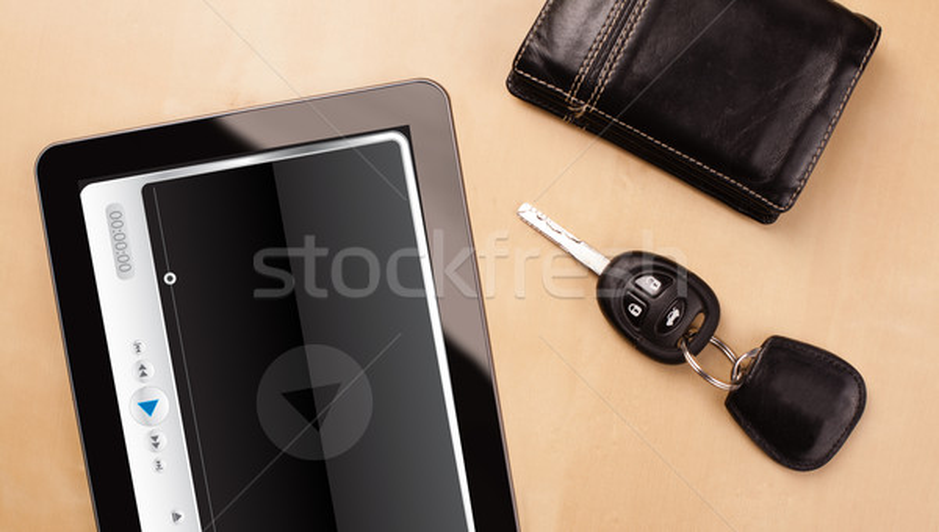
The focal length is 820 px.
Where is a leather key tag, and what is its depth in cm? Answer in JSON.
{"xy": [798, 402], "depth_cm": 28.4}
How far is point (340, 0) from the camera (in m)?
0.30
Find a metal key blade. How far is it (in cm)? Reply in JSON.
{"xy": [564, 238], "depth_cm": 29.0}
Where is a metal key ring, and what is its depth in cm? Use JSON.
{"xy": [701, 370], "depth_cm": 28.4}
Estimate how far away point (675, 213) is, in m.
0.29
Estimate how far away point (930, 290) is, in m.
0.29
